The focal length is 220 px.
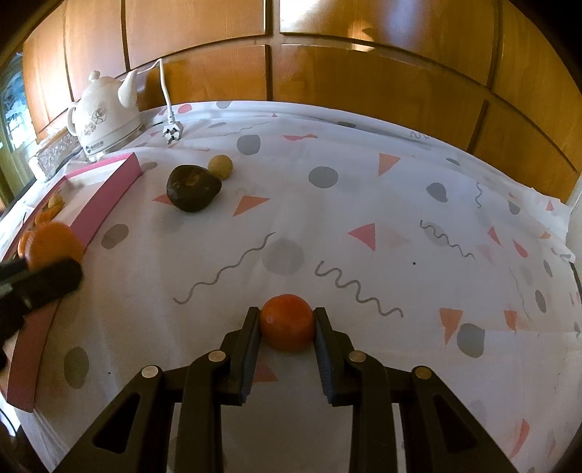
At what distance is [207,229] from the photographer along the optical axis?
6.79 inches

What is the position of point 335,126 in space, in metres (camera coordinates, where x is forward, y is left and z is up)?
(0.306, -0.078, 0.199)

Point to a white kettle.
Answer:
(106,116)

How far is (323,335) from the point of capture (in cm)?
9.3

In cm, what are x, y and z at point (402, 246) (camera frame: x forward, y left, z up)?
(16.8, -9.6, 0.6)

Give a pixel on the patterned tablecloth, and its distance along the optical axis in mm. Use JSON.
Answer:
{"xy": [364, 226], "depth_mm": 181}

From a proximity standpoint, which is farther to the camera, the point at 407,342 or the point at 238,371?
the point at 407,342

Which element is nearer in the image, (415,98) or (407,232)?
(407,232)

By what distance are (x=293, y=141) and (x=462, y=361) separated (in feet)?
0.866

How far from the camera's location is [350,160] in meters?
0.228

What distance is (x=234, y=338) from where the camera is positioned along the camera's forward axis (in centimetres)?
9.3

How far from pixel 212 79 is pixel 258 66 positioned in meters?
0.100

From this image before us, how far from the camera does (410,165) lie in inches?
8.41

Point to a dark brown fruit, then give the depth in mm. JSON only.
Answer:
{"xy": [193, 188], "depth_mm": 173}

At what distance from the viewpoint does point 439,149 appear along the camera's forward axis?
11.13 inches

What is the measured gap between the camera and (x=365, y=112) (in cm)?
31.2

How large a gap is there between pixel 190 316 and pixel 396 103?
1.342 ft

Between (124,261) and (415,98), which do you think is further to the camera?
(415,98)

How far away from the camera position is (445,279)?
0.483 feet

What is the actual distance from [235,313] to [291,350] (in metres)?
0.041

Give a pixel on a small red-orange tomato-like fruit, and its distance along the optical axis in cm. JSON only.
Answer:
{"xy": [287, 322], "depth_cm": 10.4}

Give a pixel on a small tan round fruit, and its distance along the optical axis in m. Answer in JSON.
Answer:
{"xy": [220, 166], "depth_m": 0.207}
